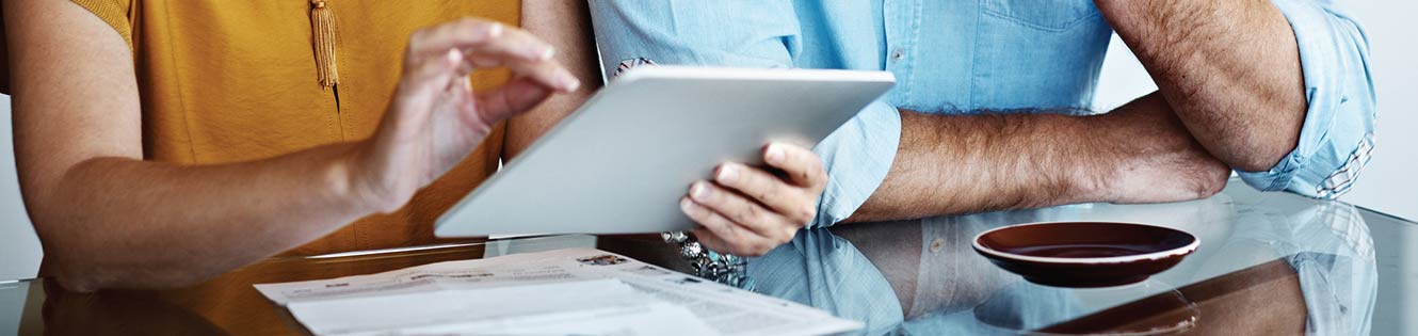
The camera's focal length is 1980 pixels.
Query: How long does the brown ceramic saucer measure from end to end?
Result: 14cm.
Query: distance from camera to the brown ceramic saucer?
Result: 126cm.
